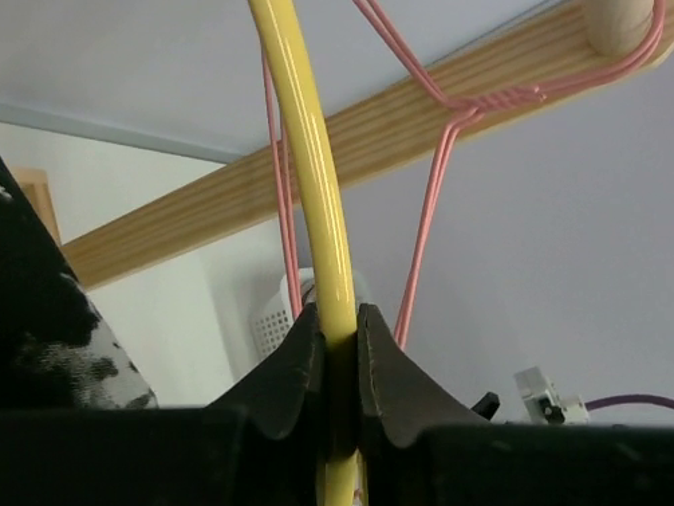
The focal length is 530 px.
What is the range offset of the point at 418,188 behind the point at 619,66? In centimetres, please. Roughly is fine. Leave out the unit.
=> 66
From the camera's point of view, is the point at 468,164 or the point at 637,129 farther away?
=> point at 468,164
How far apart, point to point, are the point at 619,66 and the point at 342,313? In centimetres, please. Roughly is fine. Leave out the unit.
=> 22
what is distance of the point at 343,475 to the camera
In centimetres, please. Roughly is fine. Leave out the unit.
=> 11
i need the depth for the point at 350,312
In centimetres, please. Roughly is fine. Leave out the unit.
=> 11
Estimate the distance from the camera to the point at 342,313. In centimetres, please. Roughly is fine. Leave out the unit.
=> 11
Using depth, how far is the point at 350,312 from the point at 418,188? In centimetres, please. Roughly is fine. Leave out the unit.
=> 82
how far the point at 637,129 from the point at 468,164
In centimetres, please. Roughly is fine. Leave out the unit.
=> 25
